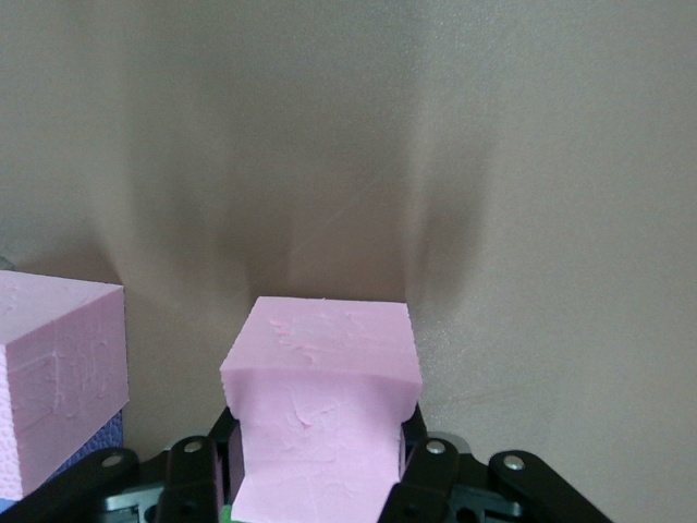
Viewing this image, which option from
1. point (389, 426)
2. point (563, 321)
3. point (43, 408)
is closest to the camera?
point (389, 426)

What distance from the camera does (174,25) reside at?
0.529 feet

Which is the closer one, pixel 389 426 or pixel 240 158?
pixel 389 426

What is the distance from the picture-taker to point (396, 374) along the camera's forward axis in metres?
0.12

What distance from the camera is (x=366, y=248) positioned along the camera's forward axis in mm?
177

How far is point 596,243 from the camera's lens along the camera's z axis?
6.66 inches

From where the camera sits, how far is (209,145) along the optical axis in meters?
0.17

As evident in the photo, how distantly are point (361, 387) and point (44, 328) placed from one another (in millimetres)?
113

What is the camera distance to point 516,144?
0.532 feet

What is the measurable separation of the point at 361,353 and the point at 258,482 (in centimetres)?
5.3

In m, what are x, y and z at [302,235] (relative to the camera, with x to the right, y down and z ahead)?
(-0.021, -0.013, 0.178)

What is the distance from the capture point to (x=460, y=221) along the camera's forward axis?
171mm

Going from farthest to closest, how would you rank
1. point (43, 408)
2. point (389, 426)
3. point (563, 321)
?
1. point (563, 321)
2. point (43, 408)
3. point (389, 426)

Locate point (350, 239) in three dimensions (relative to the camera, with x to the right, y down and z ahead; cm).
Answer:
(-0.1, -1.1, 17.6)

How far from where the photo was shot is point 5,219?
0.19 metres

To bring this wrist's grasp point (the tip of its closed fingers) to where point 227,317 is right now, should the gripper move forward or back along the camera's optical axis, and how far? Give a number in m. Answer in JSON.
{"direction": "forward", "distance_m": 0.025}

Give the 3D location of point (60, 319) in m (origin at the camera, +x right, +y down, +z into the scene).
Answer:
(-0.107, 0.020, 0.153)

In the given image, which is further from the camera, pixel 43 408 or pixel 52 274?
pixel 52 274

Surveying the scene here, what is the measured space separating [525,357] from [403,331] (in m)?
0.07

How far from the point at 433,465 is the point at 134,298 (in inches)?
5.93

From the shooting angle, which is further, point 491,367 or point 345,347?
point 491,367

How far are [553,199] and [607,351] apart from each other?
0.07 m

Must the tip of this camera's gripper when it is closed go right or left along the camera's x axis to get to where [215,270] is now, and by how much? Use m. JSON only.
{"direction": "left", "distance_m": 0.050}

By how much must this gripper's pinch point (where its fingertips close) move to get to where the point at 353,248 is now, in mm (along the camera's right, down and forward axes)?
(11, -69, 13)

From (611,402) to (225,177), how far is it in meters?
0.19

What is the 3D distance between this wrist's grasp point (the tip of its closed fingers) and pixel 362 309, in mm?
47

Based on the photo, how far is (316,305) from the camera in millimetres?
172
